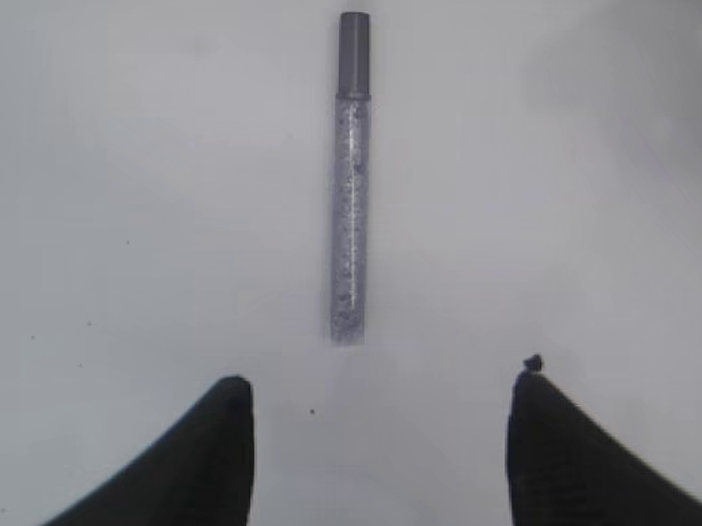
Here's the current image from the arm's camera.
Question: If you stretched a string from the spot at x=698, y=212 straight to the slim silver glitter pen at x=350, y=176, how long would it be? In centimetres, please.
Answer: Somewhere around 15 centimetres.

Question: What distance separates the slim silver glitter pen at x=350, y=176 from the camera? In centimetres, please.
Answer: Depth: 26 centimetres.

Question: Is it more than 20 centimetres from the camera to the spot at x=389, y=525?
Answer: yes

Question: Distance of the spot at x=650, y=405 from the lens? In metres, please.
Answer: It's about 0.29 metres away.

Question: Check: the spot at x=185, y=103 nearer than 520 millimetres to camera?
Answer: yes

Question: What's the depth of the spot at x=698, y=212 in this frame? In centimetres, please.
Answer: Somewhere near 28 centimetres.

